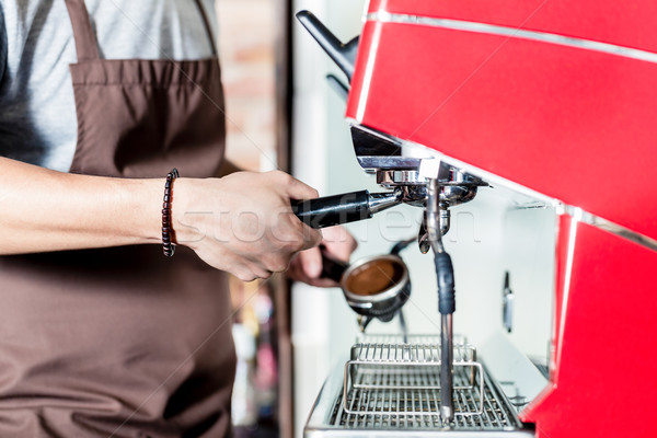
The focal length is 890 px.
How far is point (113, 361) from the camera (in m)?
0.929
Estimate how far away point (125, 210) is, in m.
0.833
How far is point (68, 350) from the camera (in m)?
0.914
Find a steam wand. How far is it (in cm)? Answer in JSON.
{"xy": [442, 299], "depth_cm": 74.3}
